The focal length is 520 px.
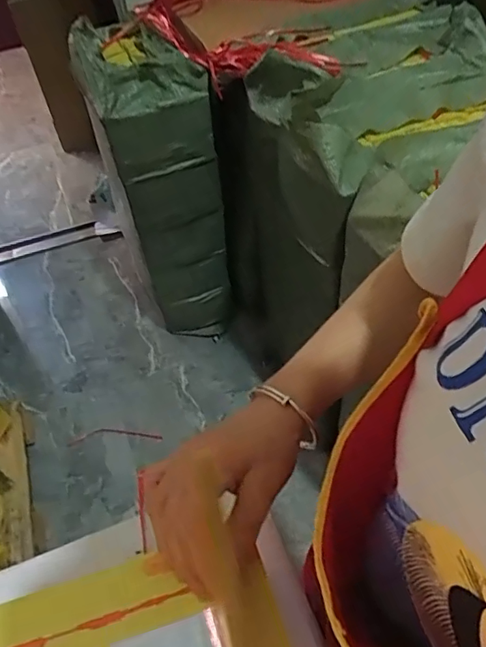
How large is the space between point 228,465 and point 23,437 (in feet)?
4.350

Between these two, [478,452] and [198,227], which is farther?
[198,227]

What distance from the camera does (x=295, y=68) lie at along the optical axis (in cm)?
104.5

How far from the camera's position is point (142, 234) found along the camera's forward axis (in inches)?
54.46

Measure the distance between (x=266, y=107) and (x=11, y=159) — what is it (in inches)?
78.70

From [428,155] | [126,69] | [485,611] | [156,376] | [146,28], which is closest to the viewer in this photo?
[485,611]

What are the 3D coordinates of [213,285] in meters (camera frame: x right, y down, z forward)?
(-0.097, -0.124, 1.685)

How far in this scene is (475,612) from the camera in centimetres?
17.2

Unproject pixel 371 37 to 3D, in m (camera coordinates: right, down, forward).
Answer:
(0.322, -0.720, 1.300)

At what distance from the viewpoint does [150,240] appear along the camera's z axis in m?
1.419

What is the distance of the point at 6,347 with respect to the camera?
1818 millimetres

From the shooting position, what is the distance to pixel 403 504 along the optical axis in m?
0.200

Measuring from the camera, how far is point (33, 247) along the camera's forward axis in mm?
2190

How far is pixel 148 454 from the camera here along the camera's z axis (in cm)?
150.7

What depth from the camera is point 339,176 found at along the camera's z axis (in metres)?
0.816

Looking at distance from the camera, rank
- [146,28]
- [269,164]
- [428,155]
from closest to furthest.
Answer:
[428,155], [146,28], [269,164]

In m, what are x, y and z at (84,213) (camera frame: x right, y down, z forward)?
(-0.770, -0.536, 2.508)

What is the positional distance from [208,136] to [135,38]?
340mm

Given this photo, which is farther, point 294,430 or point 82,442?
point 82,442

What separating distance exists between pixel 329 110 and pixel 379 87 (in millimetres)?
173

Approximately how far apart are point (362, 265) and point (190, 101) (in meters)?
0.610

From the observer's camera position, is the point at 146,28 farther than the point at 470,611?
Yes

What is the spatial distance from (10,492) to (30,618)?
1156 millimetres
